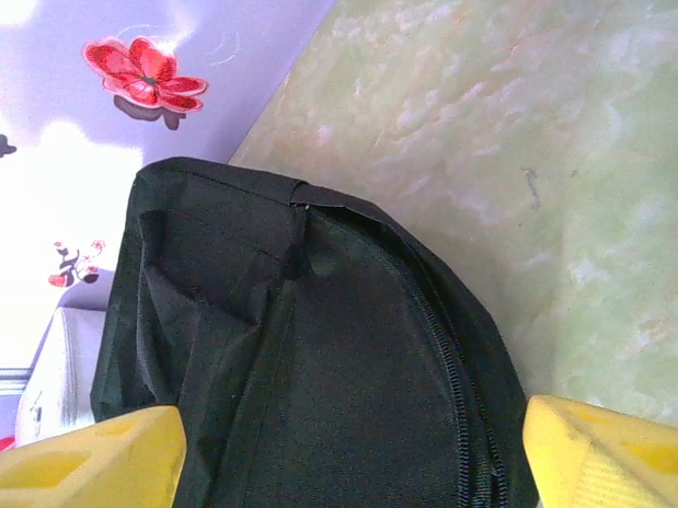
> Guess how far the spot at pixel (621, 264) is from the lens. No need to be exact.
20 centimetres
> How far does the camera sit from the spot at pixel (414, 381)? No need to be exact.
21 centimetres
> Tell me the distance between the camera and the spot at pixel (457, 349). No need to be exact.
20 centimetres
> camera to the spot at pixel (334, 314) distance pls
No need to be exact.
26 centimetres
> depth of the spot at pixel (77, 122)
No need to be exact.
46 centimetres
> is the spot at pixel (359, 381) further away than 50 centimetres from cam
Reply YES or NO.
NO
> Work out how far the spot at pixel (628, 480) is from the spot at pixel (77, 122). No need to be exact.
54 centimetres
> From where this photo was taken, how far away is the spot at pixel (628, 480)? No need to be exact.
6 centimetres
